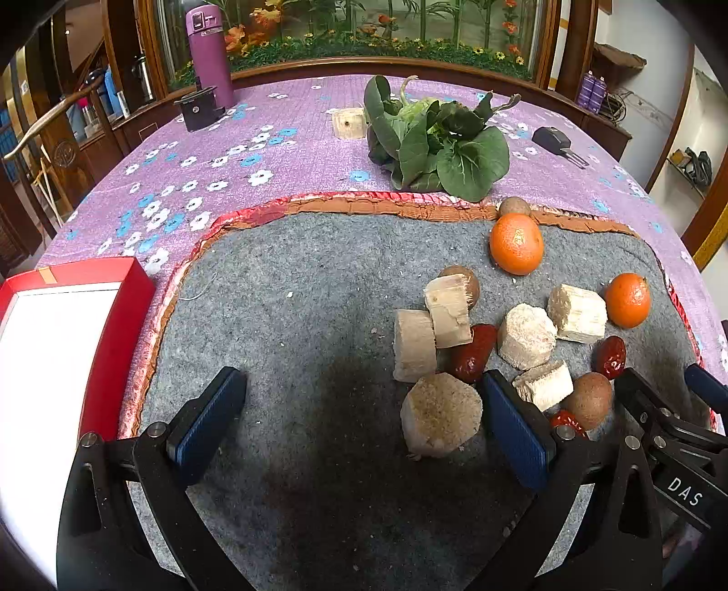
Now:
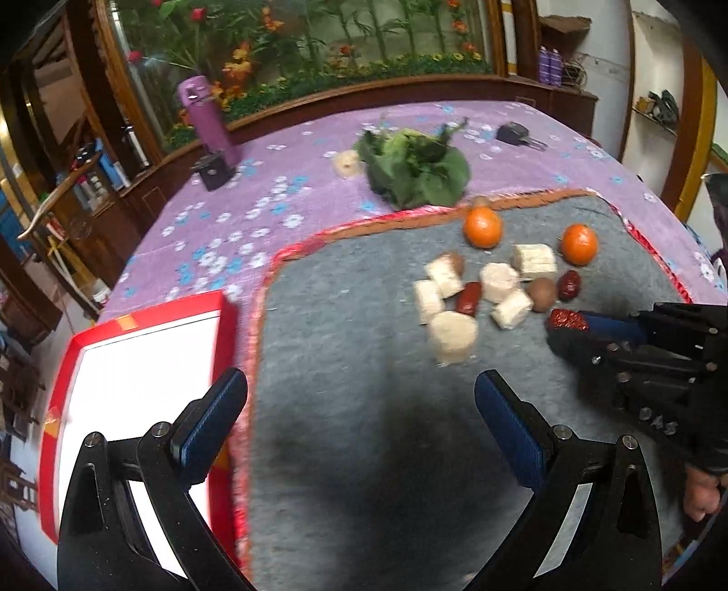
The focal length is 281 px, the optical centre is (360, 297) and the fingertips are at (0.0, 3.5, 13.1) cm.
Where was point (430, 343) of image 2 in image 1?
[401, 421]
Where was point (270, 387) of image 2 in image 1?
[155, 419]
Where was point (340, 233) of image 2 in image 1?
[307, 203]
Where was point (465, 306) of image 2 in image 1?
[468, 362]
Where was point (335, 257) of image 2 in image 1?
[290, 238]
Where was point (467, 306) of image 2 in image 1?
[471, 362]
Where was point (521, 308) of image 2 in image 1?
[563, 396]
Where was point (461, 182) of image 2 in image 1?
[493, 173]
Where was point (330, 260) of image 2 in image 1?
[281, 241]
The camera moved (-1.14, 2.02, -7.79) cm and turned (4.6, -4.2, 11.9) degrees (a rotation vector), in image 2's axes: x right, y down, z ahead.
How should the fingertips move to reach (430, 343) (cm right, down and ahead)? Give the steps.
Match in image 1: (401, 421)
Lens distortion: small
Without the rotation = (401, 421) rotated by (-4.6, 4.2, -11.9) degrees = (453, 437)
Parallax in y = 437 − 343 = 94 px
Pixels from centre = 437 − 297 = 140 px
Depth = (focal length × move down − pixels from centre × move ahead) ÷ parallax = (281 × 2.02 − 140 × (-7.79)) ÷ 94 = (567.62 − (-1090.6)) ÷ 94 = 1658.22 ÷ 94 = 17.6 cm
Right of the camera ≈ 4.6 cm
Down from the camera ≈ 3.0 cm
Offset = (right, down, depth) − fingertips = (4.6, 3.0, 17.6) − (0.0, 3.5, 13.1) = (4.6, -0.5, 4.5) cm
Between the fingers? no
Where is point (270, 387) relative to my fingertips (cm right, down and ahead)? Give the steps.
Match in image 1: (155, 419)
Lens distortion: too large to triangulate
Depth by eye ≈ 17.4 cm
Right of the camera ≈ -6.0 cm
Down from the camera ≈ 6.0 cm
Offset = (right, down, depth) − fingertips = (-6.0, 6.0, 17.4) − (0.0, 3.5, 13.1) = (-6.0, 2.5, 4.3) cm
Between the fingers? no
